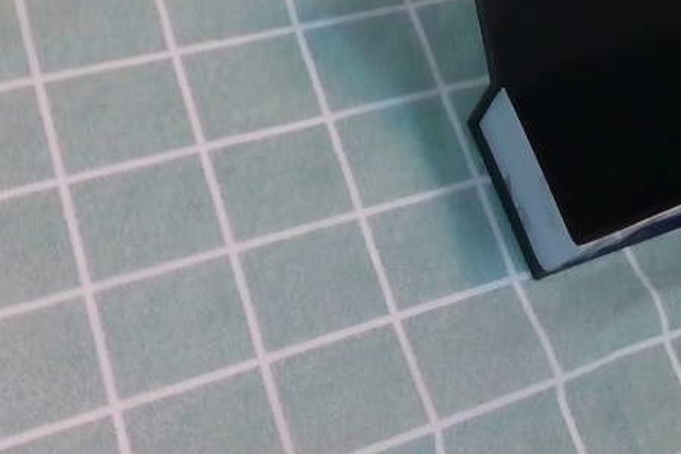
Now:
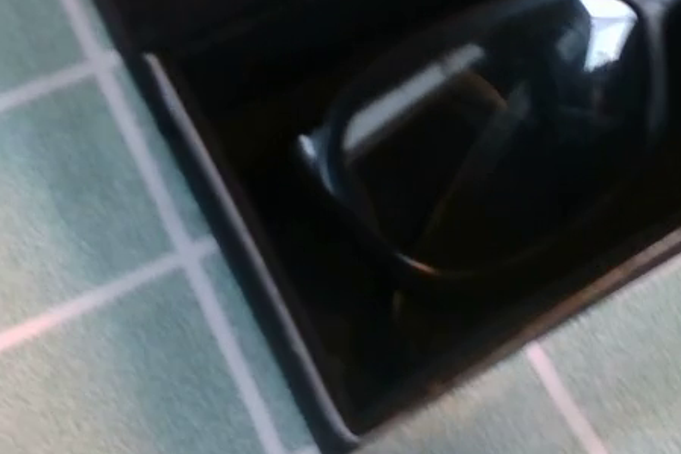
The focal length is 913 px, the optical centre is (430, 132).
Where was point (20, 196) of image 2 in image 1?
[406, 142]
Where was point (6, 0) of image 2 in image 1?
[401, 53]
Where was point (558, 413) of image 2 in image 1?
[636, 279]
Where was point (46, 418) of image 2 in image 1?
[416, 238]
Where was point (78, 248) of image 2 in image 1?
[431, 169]
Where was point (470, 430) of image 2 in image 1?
[597, 278]
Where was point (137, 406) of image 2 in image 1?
[454, 240]
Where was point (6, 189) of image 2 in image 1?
[401, 138]
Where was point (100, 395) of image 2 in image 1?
[439, 233]
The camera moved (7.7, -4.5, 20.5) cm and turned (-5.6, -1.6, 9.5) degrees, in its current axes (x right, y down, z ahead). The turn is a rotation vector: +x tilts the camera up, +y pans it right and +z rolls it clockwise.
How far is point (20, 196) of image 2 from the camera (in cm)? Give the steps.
In image 1: (406, 142)
Lens distortion: small
With the camera's turn undone = (406, 142) rotated by (5.6, 1.6, -9.5) degrees = (426, 55)
Disparity in x = 426 − 20 = 406 px
Pixels from centre = 426 − 430 = -4 px
Depth = (focal length × move right − pixels from centre × move ahead) ÷ disparity = (913 × 7.7 − (-4) × 20.5) ÷ 406 = (7030.1 − (-82)) ÷ 406 = 7112.1 ÷ 406 = 17.5 cm
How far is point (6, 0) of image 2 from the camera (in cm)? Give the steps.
In image 1: (401, 53)
Lens distortion: small
With the camera's turn undone = (401, 53) rotated by (5.6, 1.6, -9.5) degrees = (406, -34)
Disparity in x = 406 − 6 = 400 px
Pixels from centre = 406 − 430 = -24 px
Depth = (focal length × move right − pixels from centre × move ahead) ÷ disparity = (913 × 7.7 − (-24) × 20.5) ÷ 400 = (7030.1 − (-492)) ÷ 400 = 7522.1 ÷ 400 = 18.8 cm
